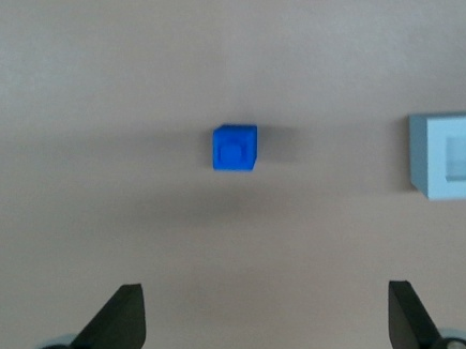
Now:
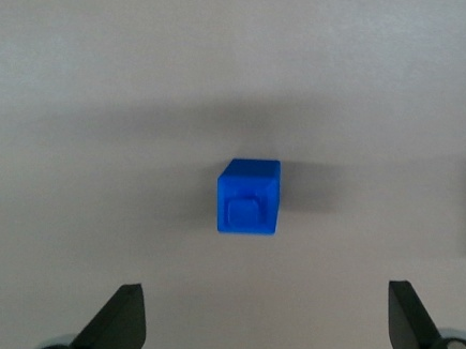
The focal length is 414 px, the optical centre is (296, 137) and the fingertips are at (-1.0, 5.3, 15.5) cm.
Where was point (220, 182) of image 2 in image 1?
[214, 134]
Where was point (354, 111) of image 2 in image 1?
[308, 89]
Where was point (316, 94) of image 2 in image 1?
[282, 77]
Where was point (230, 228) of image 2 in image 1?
[222, 166]
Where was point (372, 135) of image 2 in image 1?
[322, 105]
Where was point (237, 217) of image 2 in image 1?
[226, 158]
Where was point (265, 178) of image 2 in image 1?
[246, 131]
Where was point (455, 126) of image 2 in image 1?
[380, 98]
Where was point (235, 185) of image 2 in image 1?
[224, 136]
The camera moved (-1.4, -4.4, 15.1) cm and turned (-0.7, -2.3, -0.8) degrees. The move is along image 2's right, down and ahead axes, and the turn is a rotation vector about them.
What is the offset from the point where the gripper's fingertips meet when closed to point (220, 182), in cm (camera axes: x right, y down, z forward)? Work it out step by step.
In image 1: (214, 134)
Lens distortion: small
Corrected for the turn = (214, 134) rotated by (0.7, 2.3, 0.8) degrees = (231, 128)
Disparity in y = 128 - 182 = -54 px
Pixels from centre = 128 - 137 = -9 px
Depth = (focal length * move down - pixels from centre * move ahead) / disparity = (414 * (-4.4) - (-9) * 15.1) / (-54) = (-1821.6 - (-135.9)) / (-54) = -1685.7 / (-54) = 31.2 cm
Right of the camera = (x - centre x) * depth / focal length = (220 - 296) * 31.2 / 414 = -5.7 cm
Down from the camera = (y - centre y) * depth / focal length = (182 - 137) * 31.2 / 414 = 3.4 cm
Offset = (right, down, depth) - fingertips = (-5.7, 3.4, 31.2) - (-1.0, 5.3, 15.5) = (-4.7, -1.9, 15.7) cm
Is that point where the fingertips would close? no
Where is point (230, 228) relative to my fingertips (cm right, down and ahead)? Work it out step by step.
In image 1: (222, 166)
Lens distortion: small
Corrected for the turn = (222, 166) rotated by (0.7, 2.3, 0.8) degrees = (239, 160)
Disparity in y = 160 - 228 = -68 px
Pixels from centre = 160 - 137 = 23 px
Depth = (focal length * move down - pixels from centre * move ahead) / disparity = (414 * (-4.4) - 23 * 15.1) / (-68) = (-1821.6 - 347.3) / (-68) = -2168.9 / (-68) = 31.9 cm
Right of the camera = (x - centre x) * depth / focal length = (230 - 296) * 31.9 / 414 = -5.1 cm
Down from the camera = (y - centre y) * depth / focal length = (228 - 137) * 31.9 / 414 = 7.0 cm
Offset = (right, down, depth) - fingertips = (-5.1, 7.0, 31.9) - (-1.0, 5.3, 15.5) = (-4.1, 1.7, 16.4) cm
Is that point where the fingertips would close? no
